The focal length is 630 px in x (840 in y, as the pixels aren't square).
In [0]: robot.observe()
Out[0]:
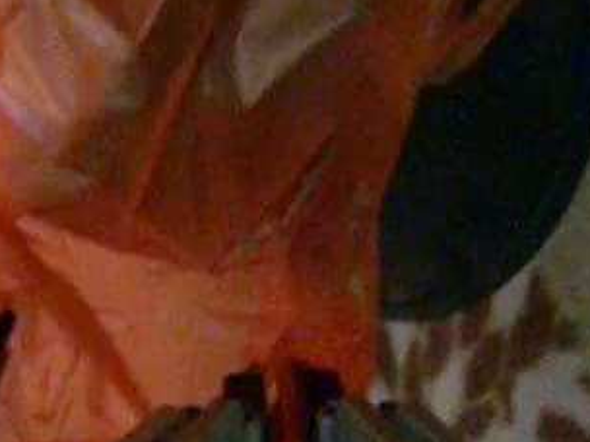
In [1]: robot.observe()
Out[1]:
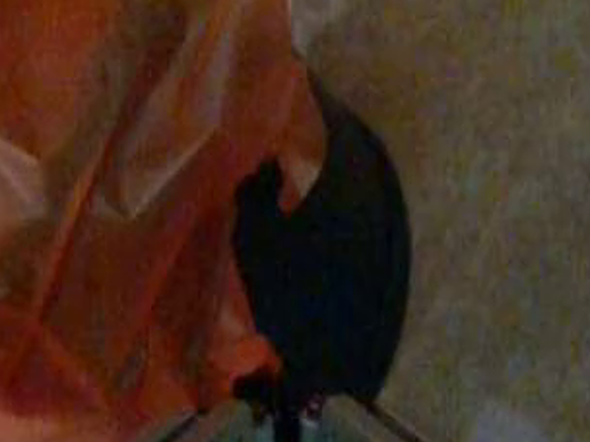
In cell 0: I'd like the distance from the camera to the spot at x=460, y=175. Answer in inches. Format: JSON {"estimate_in": 14.1}
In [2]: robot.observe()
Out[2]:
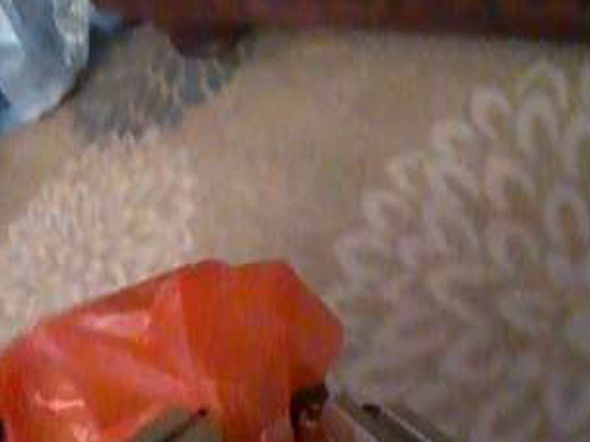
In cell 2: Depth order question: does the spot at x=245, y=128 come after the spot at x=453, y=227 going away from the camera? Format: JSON {"estimate": true}
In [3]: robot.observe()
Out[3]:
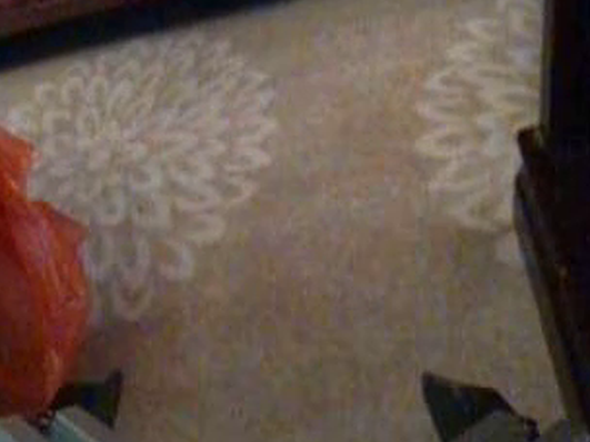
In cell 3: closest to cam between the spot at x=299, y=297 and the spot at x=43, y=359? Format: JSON {"estimate": "spot at x=43, y=359"}
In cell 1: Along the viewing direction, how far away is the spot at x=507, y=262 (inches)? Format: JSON {"estimate_in": 15.2}
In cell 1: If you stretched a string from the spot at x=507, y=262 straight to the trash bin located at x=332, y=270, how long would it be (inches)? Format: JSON {"estimate_in": 4.0}
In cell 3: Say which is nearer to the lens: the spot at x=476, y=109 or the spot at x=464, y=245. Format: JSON {"estimate": "spot at x=464, y=245"}
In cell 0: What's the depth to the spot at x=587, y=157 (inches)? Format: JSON {"estimate_in": 15.3}
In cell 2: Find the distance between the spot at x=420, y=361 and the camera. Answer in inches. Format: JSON {"estimate_in": 21.6}
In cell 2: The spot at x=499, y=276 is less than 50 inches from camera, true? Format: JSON {"estimate": true}
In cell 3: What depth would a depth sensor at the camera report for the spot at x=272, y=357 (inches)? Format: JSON {"estimate_in": 21.2}
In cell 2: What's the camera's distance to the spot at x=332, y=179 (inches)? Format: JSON {"estimate_in": 26.8}
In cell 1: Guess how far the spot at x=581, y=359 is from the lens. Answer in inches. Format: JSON {"estimate_in": 13.9}
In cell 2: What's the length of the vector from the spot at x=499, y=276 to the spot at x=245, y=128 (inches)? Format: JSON {"estimate_in": 13.4}
